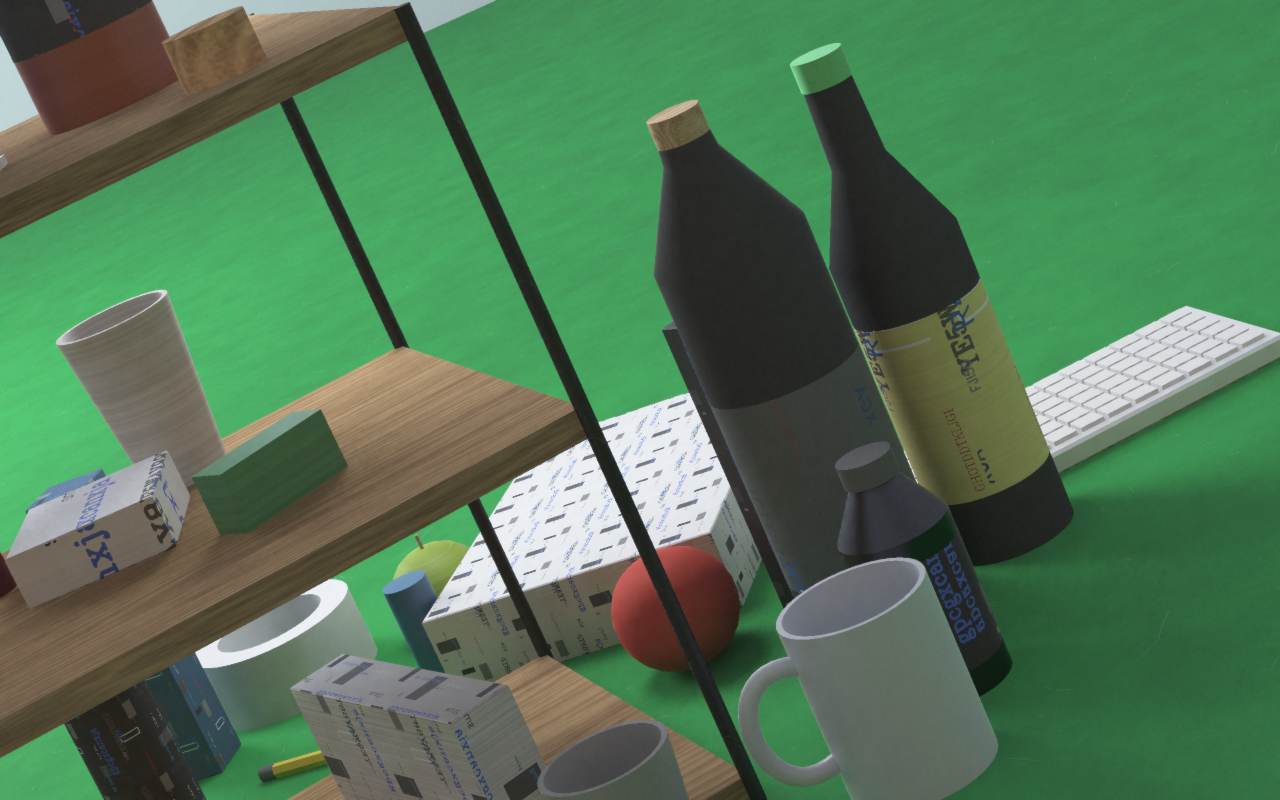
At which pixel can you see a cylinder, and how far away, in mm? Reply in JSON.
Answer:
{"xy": [214, 50], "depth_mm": 1274}

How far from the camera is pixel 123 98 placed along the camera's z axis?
1.353m

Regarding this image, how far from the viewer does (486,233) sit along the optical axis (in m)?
3.007

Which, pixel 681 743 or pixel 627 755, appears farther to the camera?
pixel 681 743

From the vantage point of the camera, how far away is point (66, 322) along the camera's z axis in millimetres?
3603

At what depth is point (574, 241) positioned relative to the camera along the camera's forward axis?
278.5 centimetres

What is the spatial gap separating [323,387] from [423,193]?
6.005 ft

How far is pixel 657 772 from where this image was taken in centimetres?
125.9

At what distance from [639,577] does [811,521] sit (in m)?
0.130

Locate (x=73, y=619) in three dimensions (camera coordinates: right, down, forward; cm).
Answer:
(-27.8, 10.8, 134.5)

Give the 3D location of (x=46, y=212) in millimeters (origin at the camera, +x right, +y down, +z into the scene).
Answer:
(-264, -83, 1221)

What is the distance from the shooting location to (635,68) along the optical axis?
3.616 metres

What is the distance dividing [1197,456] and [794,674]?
1.209 feet

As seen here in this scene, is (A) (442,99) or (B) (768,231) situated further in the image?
(B) (768,231)

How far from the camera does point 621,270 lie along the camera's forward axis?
258.2 centimetres

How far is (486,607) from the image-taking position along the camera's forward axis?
1680mm

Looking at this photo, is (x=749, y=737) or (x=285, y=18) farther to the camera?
(x=285, y=18)

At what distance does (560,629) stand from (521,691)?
6.8 centimetres
